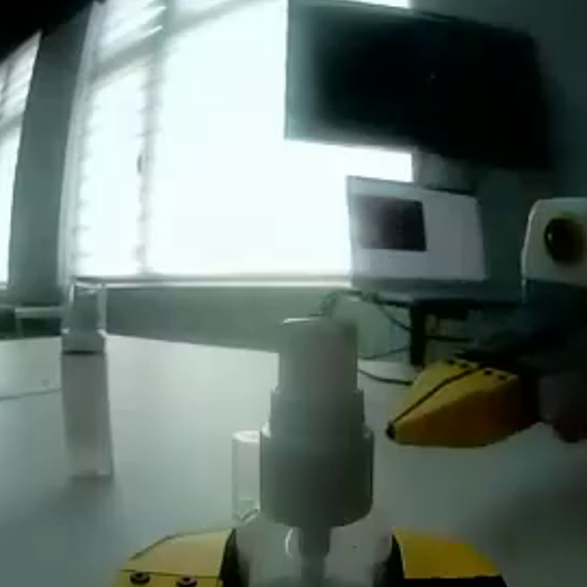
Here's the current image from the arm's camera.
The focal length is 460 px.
1. Would you say the white cap at (315, 440) is wider than 4 cm?
no
2. How long would the white cap at (315, 440) be if I held it up to a ruler?
3.9 cm
3. what depth is the white cap at (315, 440) at
8.3 cm
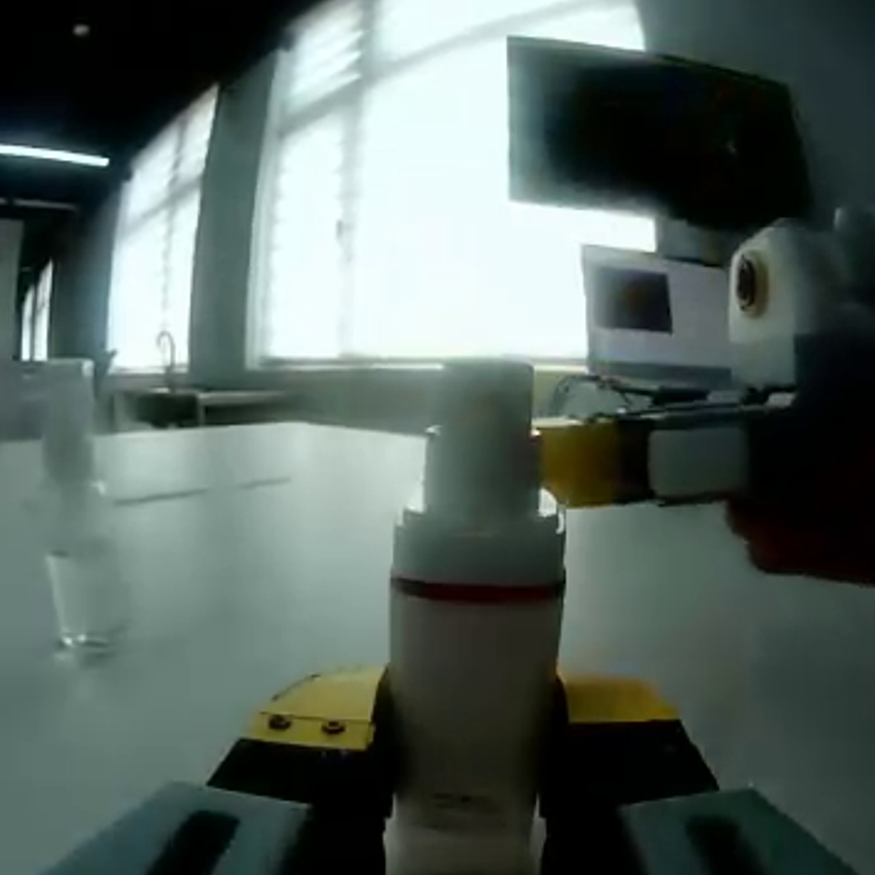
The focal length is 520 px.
4. Would you say the pale pump bottle at (480, 540) is wider than 1 cm?
yes
5. what depth is the pale pump bottle at (480, 540) at
8.7 cm
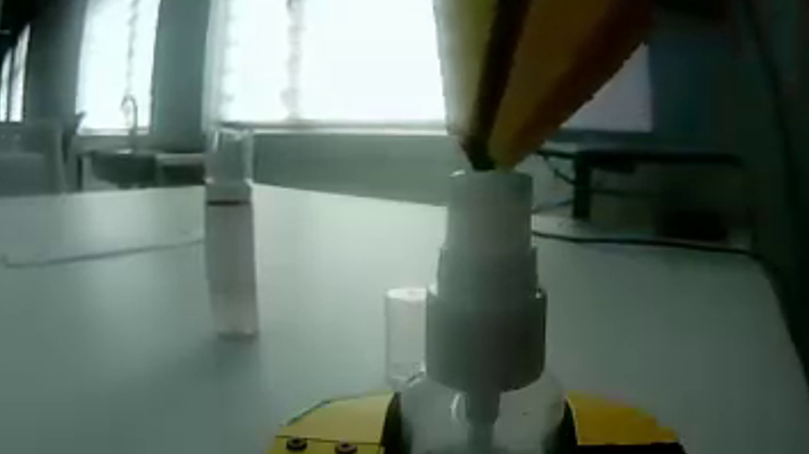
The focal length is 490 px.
6. what depth is the bottle at (482, 411) at
8.2 cm
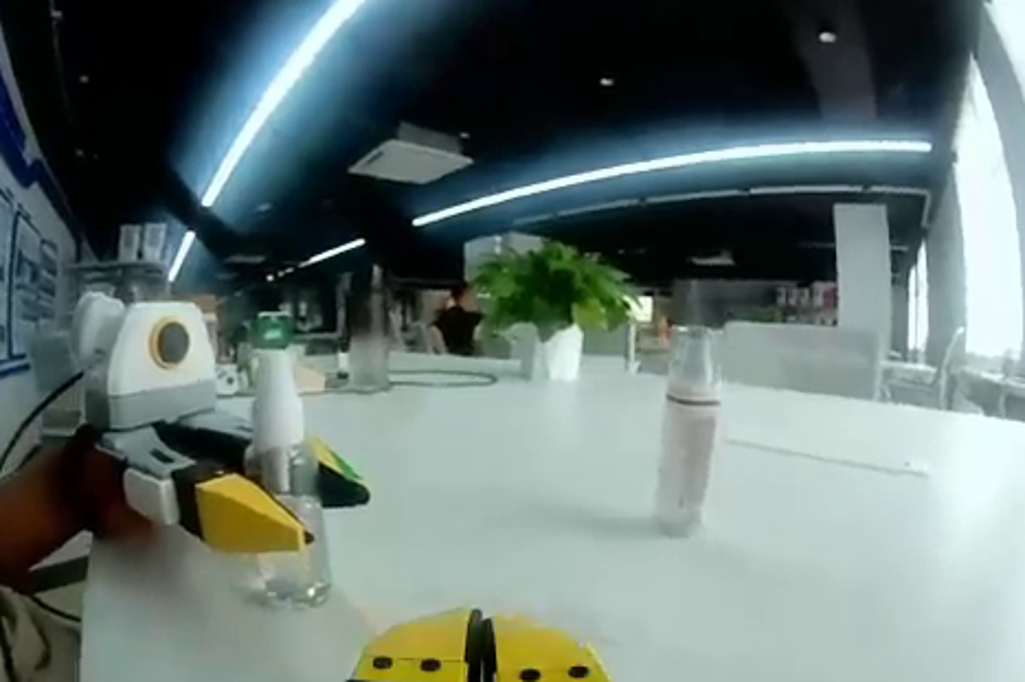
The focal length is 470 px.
7. what depth is the green plant at
94.6 cm
